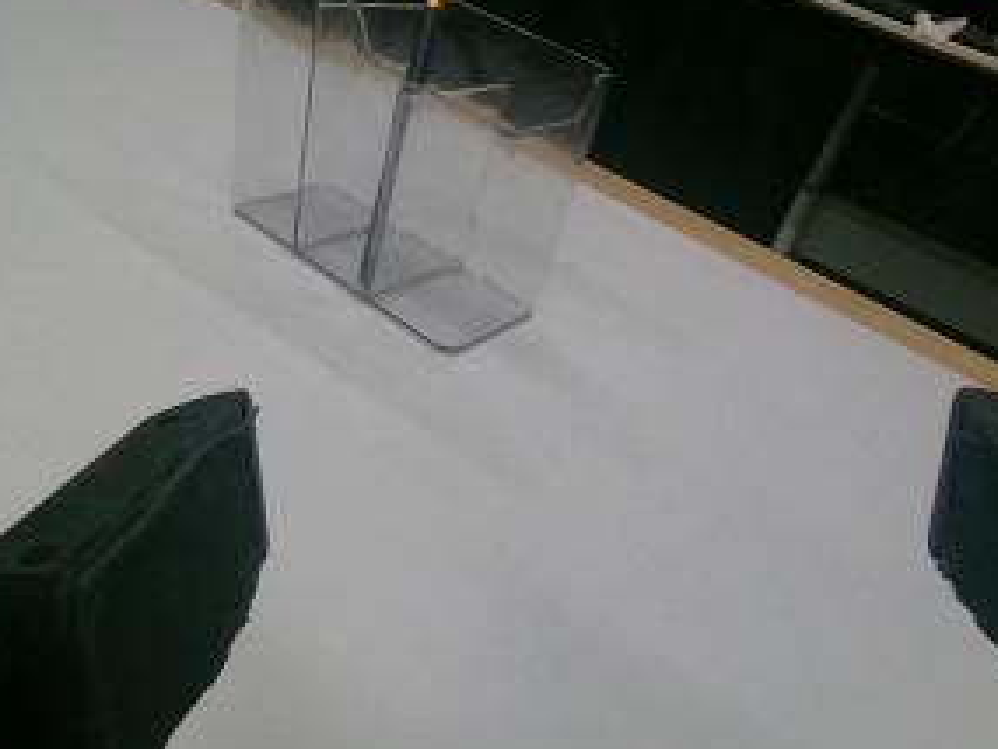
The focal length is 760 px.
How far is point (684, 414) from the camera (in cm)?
28.9
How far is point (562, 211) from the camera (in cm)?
28.6
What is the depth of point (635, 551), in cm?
22.4
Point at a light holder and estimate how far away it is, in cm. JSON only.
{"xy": [411, 148], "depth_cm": 25.3}
